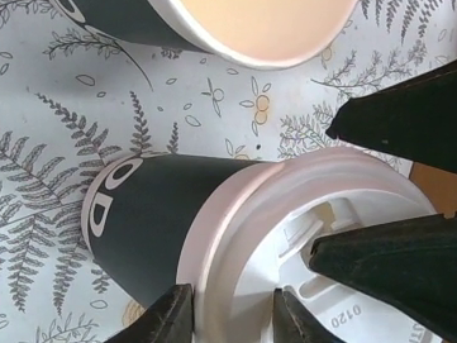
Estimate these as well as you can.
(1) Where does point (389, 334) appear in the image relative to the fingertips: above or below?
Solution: below
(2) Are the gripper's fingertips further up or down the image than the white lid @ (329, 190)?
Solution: down
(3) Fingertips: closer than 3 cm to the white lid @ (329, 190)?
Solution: no
